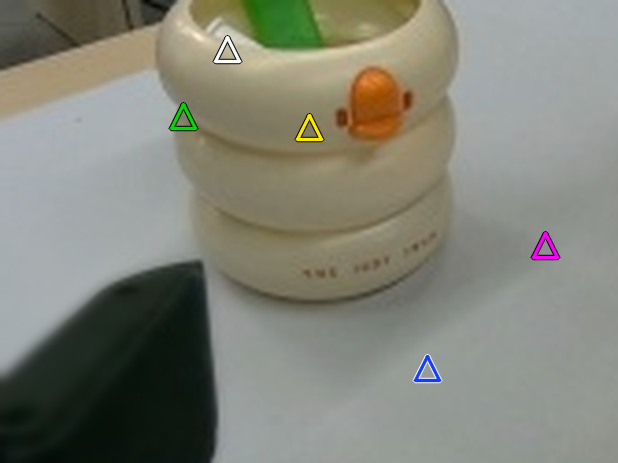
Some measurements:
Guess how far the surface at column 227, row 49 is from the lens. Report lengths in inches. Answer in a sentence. It's roughly 9.8 inches from the lens.
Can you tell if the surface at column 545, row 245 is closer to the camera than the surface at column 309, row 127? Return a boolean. False
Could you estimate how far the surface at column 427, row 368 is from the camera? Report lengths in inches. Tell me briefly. Estimated at 10.7 inches.
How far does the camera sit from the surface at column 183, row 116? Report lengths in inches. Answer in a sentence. I'd estimate 11.1 inches.
